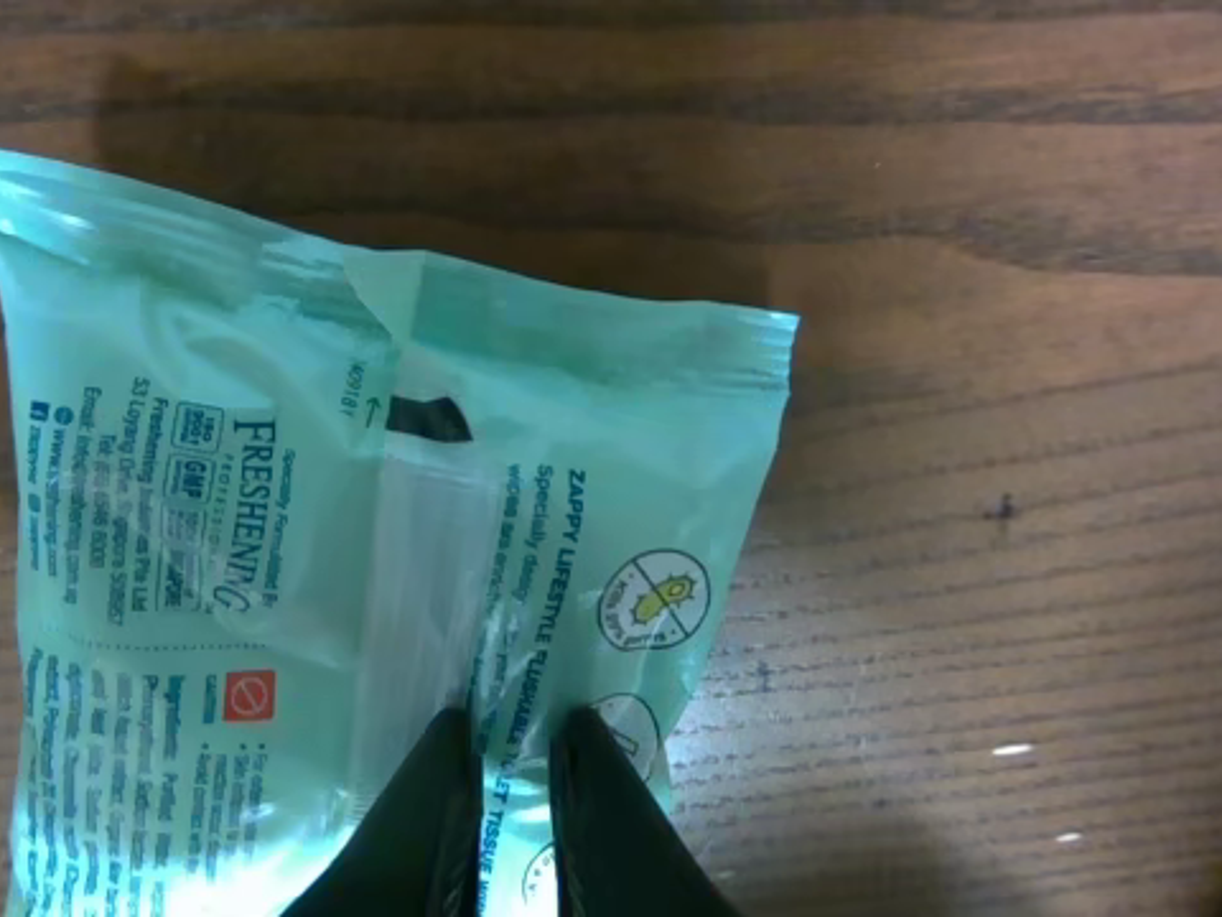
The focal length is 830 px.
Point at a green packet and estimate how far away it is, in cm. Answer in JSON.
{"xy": [390, 462], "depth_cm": 9.0}
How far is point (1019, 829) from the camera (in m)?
0.120
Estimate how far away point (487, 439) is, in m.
0.089
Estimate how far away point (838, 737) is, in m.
0.116
